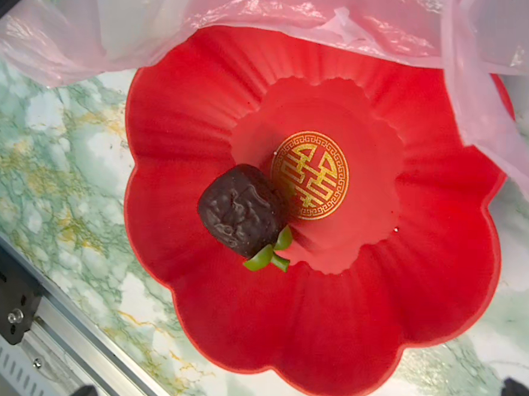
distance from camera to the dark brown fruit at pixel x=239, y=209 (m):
0.256
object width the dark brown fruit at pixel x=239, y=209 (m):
0.048
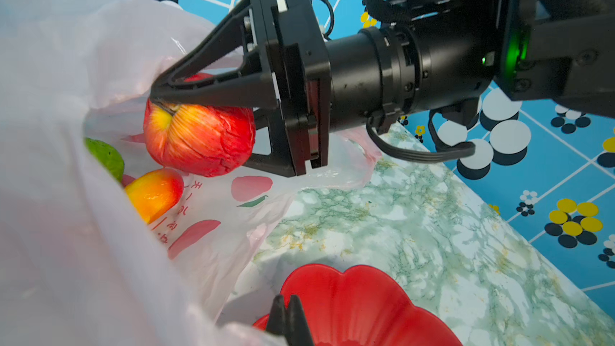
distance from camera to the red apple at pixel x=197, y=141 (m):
0.141
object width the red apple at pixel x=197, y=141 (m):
0.040
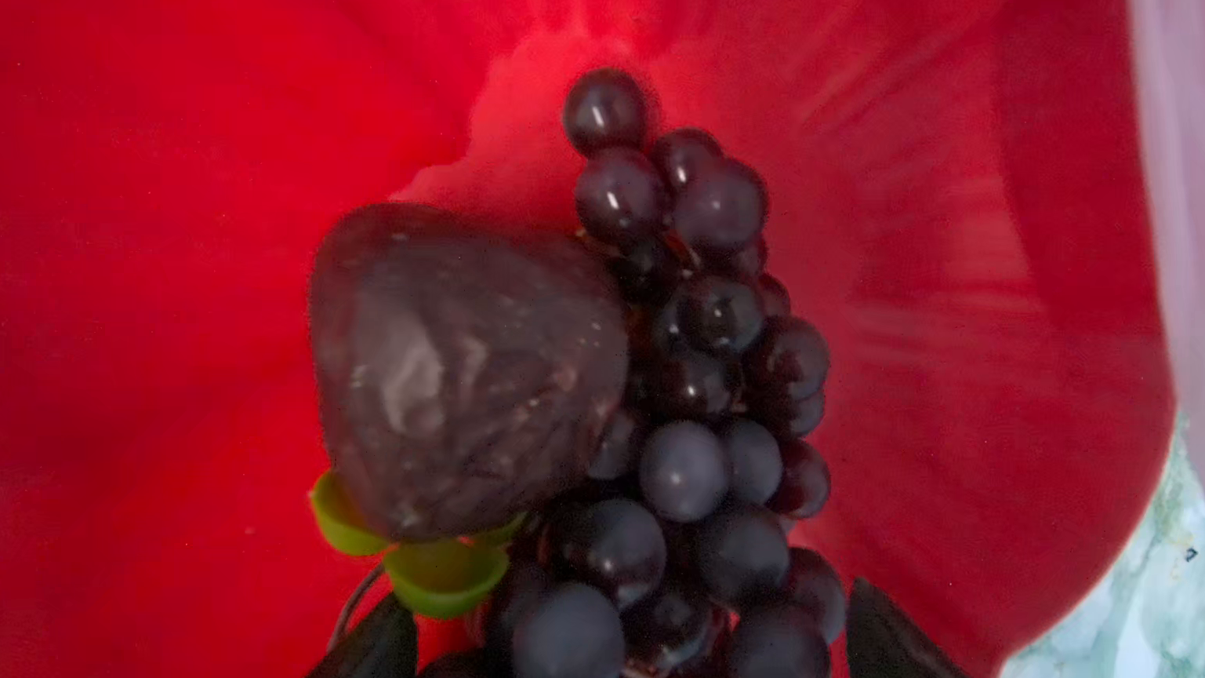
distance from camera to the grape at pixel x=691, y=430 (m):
0.100
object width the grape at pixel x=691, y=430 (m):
0.016
